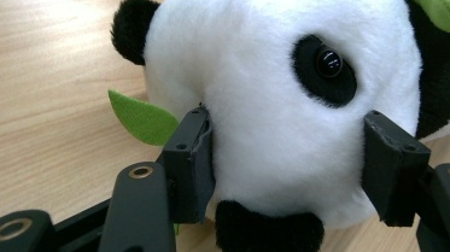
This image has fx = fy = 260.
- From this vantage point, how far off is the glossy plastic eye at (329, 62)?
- approximately 9.5 cm
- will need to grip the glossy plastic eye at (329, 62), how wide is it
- approximately 1.1 cm
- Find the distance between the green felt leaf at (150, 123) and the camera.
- approximately 13.4 cm
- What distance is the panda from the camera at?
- approximately 9.2 cm
